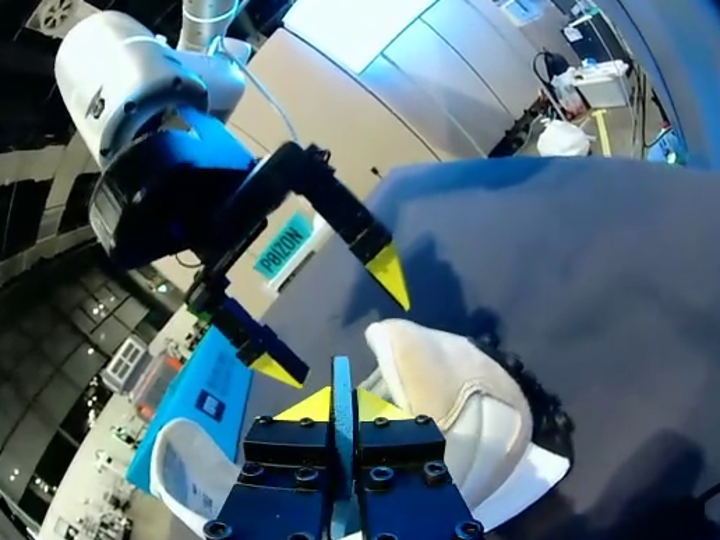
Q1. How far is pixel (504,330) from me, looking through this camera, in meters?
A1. 0.207m

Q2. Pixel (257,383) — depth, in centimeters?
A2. 56.5cm

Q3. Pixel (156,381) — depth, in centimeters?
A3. 238.1cm

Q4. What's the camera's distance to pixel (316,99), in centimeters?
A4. 179.0cm

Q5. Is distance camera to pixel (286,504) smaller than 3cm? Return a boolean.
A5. false

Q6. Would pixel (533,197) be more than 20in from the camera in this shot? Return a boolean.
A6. false

